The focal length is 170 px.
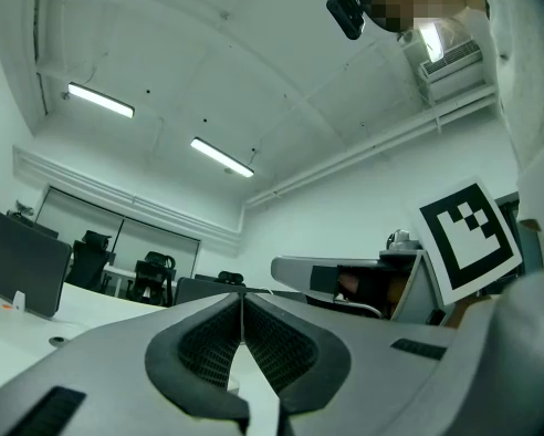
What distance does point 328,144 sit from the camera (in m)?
3.098

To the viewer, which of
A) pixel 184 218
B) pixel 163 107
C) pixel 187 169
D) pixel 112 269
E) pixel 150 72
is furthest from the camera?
pixel 187 169

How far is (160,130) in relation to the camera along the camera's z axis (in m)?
2.486

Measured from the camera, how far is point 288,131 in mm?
2881

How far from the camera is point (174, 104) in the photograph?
2.262m

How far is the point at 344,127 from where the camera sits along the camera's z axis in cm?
272.2

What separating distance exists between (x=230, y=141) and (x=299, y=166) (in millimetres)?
1616

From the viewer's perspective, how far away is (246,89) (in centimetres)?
215.0

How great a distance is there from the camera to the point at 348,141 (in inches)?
117.05

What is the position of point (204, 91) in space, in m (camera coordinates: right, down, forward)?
(-1.013, -2.046, 2.125)

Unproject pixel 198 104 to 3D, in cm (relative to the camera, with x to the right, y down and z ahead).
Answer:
(-119.3, -196.3, 233.2)

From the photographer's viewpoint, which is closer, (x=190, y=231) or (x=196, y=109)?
(x=196, y=109)

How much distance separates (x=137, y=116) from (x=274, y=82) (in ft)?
8.681

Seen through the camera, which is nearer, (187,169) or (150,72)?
(150,72)

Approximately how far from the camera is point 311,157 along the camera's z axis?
3458mm

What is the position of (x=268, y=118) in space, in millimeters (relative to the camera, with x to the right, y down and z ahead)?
(-21, -1712, 2649)

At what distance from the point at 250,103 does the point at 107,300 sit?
302.3 cm

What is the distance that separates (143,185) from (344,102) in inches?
164.83

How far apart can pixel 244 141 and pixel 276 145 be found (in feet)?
2.134

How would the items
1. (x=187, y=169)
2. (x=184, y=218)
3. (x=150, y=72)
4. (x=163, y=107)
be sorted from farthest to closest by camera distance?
(x=187, y=169), (x=184, y=218), (x=163, y=107), (x=150, y=72)

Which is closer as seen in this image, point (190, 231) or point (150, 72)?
point (150, 72)

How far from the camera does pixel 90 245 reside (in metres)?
0.999

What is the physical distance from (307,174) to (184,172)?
2.925m
